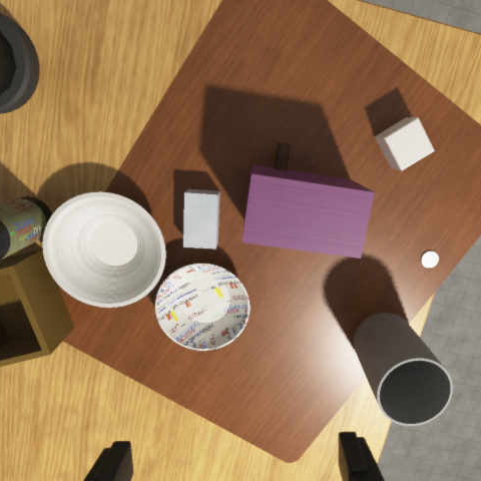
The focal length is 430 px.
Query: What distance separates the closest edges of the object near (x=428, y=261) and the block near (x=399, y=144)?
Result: 100 mm
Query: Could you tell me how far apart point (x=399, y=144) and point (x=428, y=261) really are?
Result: 137 mm
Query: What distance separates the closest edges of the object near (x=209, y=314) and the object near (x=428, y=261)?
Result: 189 mm
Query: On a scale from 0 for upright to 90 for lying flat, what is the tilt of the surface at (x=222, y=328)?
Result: 45°
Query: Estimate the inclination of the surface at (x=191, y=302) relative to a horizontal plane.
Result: 0°
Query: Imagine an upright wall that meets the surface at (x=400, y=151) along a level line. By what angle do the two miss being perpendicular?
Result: 1°
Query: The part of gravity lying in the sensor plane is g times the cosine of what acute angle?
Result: 75°
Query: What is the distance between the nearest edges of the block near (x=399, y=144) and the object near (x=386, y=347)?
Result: 158 mm
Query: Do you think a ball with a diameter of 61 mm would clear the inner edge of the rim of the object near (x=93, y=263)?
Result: yes
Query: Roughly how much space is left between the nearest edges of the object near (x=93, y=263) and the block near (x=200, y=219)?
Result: 17 mm
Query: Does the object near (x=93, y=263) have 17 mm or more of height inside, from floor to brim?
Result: yes
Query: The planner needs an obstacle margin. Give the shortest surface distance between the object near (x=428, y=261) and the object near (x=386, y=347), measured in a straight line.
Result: 62 mm
